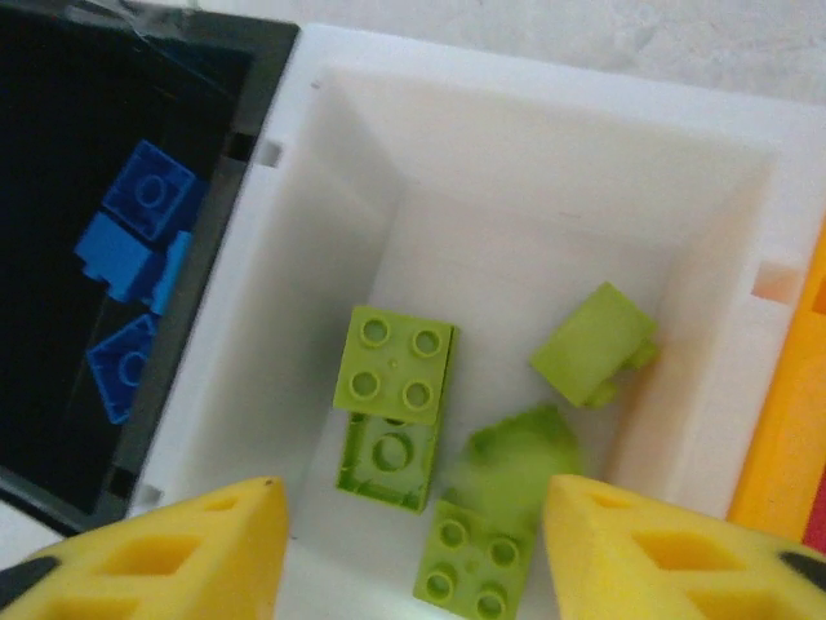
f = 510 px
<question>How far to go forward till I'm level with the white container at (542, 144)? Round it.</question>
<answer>6 cm</answer>
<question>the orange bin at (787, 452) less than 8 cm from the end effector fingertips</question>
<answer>yes</answer>
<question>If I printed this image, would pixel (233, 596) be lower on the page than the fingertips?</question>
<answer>yes</answer>
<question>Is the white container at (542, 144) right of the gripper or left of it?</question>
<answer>right</answer>
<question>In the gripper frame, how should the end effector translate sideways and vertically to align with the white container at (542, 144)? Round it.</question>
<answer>right by 3 cm; up by 5 cm</answer>
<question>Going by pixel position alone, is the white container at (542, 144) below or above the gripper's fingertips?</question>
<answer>above</answer>
